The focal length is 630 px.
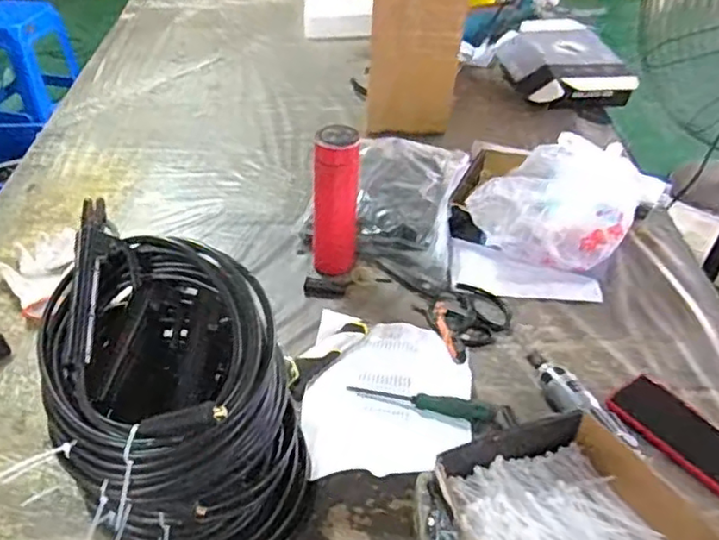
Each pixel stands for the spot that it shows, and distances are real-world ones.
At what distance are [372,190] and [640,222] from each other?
1.434ft

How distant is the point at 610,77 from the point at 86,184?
1.082 m

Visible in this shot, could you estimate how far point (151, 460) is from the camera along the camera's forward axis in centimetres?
52.7

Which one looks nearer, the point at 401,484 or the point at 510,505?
the point at 510,505

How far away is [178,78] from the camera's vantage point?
1523 mm

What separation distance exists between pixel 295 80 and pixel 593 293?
85.6 centimetres

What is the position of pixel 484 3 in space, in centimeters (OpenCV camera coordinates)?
(31.2, -69.8, 178.1)

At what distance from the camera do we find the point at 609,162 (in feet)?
3.225

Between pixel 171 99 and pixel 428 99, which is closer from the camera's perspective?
pixel 428 99

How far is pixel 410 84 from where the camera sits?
1.250m

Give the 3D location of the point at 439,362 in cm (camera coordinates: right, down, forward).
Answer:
(10.1, 12.6, 87.4)

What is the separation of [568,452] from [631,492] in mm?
65

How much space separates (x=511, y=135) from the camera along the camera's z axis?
4.619 feet

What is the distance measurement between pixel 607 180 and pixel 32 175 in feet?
3.338

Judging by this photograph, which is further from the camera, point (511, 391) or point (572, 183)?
point (572, 183)

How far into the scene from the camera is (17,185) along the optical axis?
1154 mm

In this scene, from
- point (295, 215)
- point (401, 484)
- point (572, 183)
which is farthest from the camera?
point (295, 215)

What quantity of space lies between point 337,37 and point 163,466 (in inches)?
54.03

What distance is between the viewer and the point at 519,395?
0.856m

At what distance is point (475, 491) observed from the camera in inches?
25.97

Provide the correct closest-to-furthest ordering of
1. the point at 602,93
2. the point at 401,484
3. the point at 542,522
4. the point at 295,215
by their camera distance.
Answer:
the point at 542,522 < the point at 401,484 < the point at 295,215 < the point at 602,93

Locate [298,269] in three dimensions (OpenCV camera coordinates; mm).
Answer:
(-102, 0, 1012)

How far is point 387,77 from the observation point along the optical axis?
4.081 ft
